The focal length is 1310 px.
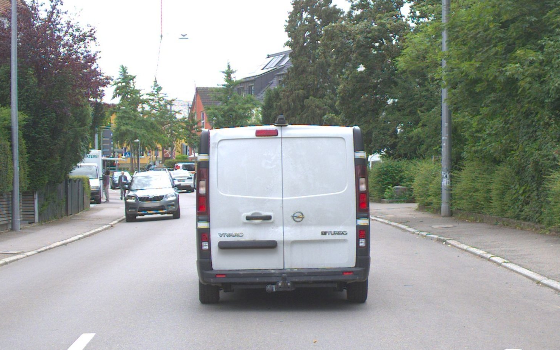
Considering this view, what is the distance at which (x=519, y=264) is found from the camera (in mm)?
19607

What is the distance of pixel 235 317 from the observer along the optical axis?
534 inches

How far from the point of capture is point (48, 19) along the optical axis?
126 ft

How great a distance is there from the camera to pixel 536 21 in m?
27.0

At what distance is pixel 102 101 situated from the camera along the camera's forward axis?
4057 centimetres

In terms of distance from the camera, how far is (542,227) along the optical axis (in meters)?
27.3

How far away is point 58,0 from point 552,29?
1631 centimetres

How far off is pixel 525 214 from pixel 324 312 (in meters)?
16.3

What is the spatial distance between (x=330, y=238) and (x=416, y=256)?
29.2 ft

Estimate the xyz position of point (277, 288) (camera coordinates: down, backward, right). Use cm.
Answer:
(113, -1312, -3)

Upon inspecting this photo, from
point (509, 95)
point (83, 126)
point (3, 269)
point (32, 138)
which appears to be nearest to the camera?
point (3, 269)

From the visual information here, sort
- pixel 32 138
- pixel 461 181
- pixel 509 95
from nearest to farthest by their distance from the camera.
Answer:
pixel 509 95 → pixel 32 138 → pixel 461 181

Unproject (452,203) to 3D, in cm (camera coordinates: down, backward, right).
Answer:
(86, -4015, 530)

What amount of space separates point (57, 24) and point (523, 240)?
18633 mm

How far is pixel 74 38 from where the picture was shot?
39.0 m

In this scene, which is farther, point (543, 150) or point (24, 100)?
point (24, 100)

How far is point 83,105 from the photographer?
42.3 m

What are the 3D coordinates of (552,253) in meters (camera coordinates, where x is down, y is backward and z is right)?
(1.27, -21.34, 4.46)

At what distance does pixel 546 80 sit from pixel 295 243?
45.2ft

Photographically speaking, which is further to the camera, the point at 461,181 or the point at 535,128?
the point at 461,181

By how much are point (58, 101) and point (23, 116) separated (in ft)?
14.2

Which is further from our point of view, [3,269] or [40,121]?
[40,121]

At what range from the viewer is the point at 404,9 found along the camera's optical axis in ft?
191
